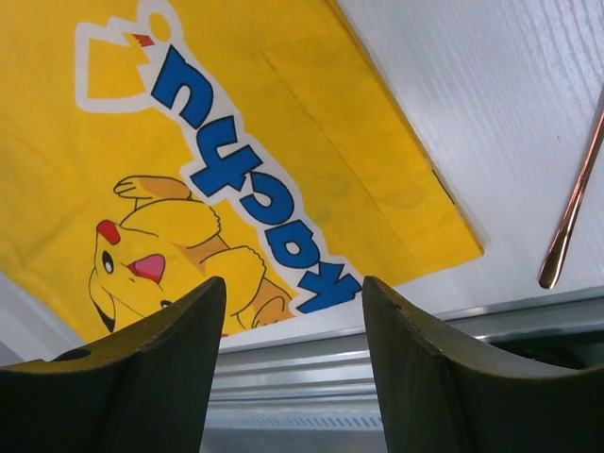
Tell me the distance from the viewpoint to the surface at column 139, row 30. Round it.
Approx. 24 centimetres.

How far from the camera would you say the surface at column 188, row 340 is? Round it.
Approx. 10 centimetres.

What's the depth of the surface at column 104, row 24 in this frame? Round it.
Approx. 24 centimetres.

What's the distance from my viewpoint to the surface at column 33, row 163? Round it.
Approx. 35 centimetres.

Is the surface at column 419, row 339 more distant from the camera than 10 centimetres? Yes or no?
No.

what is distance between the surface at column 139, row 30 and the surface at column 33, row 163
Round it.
Approx. 20 centimetres.

